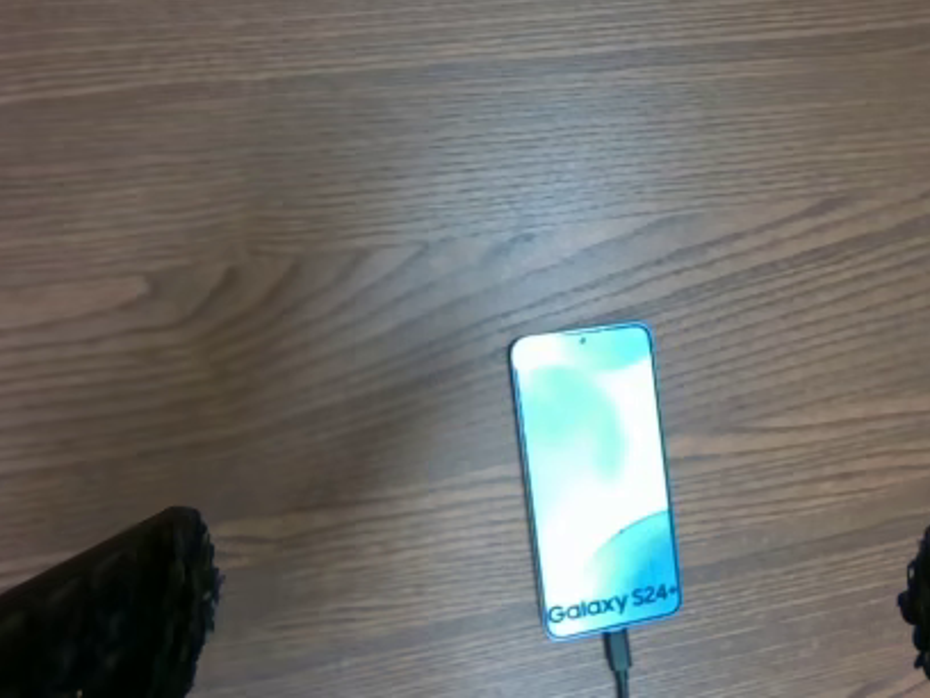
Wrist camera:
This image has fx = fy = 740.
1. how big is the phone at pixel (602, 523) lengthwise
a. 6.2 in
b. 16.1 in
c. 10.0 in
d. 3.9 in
a
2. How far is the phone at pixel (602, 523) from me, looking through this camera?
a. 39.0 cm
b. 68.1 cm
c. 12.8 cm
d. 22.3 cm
a
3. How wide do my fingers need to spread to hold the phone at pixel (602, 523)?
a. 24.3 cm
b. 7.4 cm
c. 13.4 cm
b
